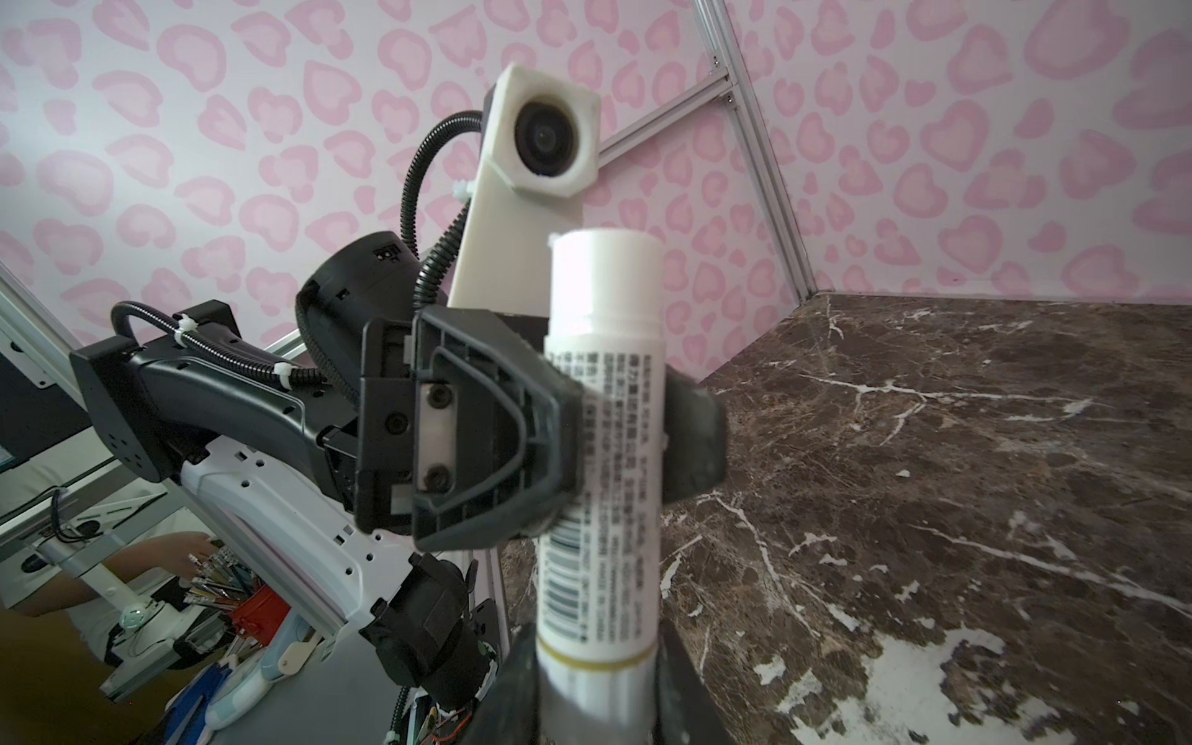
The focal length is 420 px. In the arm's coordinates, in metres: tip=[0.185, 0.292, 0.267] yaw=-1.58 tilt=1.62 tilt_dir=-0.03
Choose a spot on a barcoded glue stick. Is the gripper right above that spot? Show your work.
Barcoded glue stick: pixel (598, 552)
Where the gripper would land: (588, 612)
Error right in the image ~ 0.015 m
Error up in the image ~ -0.011 m, ignoring height (the point only appears above the landing spot because of the viewpoint)
Image right, in the arm's axes = (cos(yaw), sin(yaw)) = (cos(-1.58), sin(-1.58)) = (-0.009, -1.000)
Image up, in the arm's axes = (-sin(yaw), cos(yaw)) = (1.000, -0.009)
Move = error right * image right + error up * image up = 0.015 * (-0.009, -1.000) + (-0.011) * (1.000, -0.009) = (-0.011, -0.015) m
Target = tip + move = (0.185, 0.292) + (-0.011, -0.015) = (0.174, 0.277) m
Length of the move = sqrt((-0.011)**2 + (-0.015)**2) = 0.019 m
Lined up (within 0.02 m)? 0.019 < 0.02, so yes
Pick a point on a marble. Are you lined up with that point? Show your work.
Marble: pixel (929, 570)
Where the gripper would land: (588, 612)
Error right in the image ~ 0.139 m
Error up in the image ~ 0.165 m
Image right, in the arm's axes = (cos(yaw), sin(yaw)) = (cos(-1.58), sin(-1.58)) = (-0.009, -1.000)
Image up, in the arm's axes = (-sin(yaw), cos(yaw)) = (1.000, -0.009)
Move = error right * image right + error up * image up = 0.139 * (-0.009, -1.000) + 0.165 * (1.000, -0.009) = (0.164, -0.140) m
Target = tip + move = (0.185, 0.292) + (0.164, -0.140) = (0.349, 0.152) m
Length of the move = sqrt(0.164**2 + (-0.140)**2) = 0.216 m
Lined up (within 0.02 m)? 0.216 >= 0.02, so no
